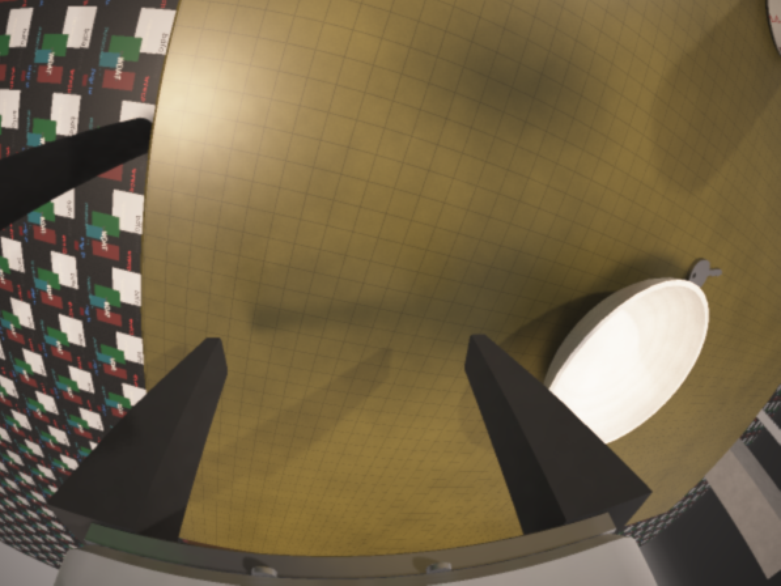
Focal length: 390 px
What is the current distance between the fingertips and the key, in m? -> It measures 0.219 m.
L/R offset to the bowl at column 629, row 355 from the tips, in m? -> My estimate is 0.174 m right.
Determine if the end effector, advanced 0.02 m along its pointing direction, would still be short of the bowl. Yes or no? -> Yes.
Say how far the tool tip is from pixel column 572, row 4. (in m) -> Estimated at 0.168 m.
